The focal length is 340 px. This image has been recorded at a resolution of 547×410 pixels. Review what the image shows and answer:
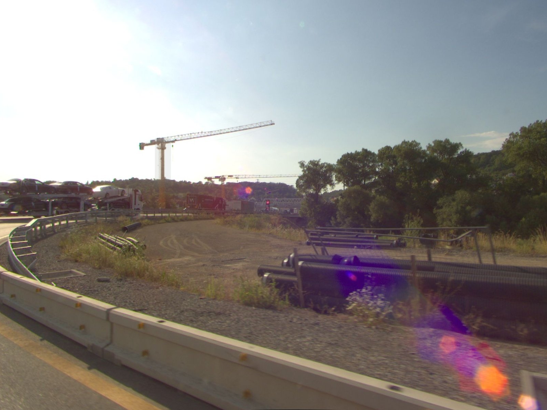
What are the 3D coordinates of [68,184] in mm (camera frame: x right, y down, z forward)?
(-22433, -2126, 38153)

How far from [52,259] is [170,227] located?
23392 mm

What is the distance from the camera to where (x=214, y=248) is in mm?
20652

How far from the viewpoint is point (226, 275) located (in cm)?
1146

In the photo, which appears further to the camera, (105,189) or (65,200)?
(105,189)

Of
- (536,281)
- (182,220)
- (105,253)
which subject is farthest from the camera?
(182,220)

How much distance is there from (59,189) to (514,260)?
4124cm

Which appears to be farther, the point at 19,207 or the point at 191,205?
the point at 191,205

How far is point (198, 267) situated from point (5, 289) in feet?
24.2

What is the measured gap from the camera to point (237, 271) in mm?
12089

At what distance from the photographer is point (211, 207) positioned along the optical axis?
252 feet

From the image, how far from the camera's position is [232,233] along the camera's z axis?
30.3 m

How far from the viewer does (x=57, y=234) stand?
65.5 ft

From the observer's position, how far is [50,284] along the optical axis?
24.2ft

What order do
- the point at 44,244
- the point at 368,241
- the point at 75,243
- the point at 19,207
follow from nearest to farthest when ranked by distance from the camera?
the point at 75,243 < the point at 44,244 < the point at 368,241 < the point at 19,207

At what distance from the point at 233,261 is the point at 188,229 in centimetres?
1828

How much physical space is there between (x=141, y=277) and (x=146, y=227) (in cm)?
2663

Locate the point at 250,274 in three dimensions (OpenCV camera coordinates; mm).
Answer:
(-784, 2268, 11434)

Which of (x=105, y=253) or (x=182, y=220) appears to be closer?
(x=105, y=253)

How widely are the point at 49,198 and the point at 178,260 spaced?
1083 inches

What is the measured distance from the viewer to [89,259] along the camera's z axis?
11.9m

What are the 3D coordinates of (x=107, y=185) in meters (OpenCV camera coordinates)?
(-21.94, -2.53, 46.01)

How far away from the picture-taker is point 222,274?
11.6m
